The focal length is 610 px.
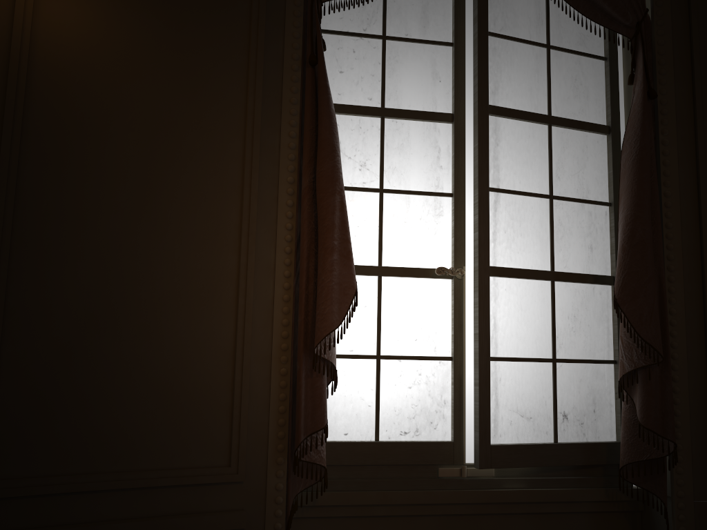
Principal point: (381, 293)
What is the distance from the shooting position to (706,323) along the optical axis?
2134mm

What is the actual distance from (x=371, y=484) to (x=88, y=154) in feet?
4.60

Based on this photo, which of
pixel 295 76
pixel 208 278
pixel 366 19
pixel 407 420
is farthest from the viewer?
pixel 366 19

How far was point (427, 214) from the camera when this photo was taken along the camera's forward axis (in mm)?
2349

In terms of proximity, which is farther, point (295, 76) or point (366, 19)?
point (366, 19)

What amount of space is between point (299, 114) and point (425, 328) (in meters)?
0.88

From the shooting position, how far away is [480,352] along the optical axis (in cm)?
218

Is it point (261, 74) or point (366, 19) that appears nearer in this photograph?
point (261, 74)

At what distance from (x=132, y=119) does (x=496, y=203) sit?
1274 millimetres

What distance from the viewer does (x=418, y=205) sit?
7.70 feet

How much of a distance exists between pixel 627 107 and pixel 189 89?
1725 mm

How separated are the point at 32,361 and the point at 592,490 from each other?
6.24 feet

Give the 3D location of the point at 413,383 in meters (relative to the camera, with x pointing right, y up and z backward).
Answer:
(0.12, -0.33, -2.26)

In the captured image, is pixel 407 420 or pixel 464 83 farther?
pixel 464 83

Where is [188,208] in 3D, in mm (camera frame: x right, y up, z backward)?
(-590, 257, -1864)

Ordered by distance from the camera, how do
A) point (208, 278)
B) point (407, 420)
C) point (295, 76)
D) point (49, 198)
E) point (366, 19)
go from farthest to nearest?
point (366, 19) > point (407, 420) > point (295, 76) > point (208, 278) > point (49, 198)

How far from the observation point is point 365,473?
2178 millimetres

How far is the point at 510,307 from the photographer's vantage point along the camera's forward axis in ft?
7.41

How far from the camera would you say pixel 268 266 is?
1.95 meters

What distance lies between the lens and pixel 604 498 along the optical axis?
2.27 metres

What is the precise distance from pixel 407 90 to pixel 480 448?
4.54 ft

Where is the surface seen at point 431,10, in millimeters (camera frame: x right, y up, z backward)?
(201, 1135, -2458)

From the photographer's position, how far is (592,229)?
2.42 meters
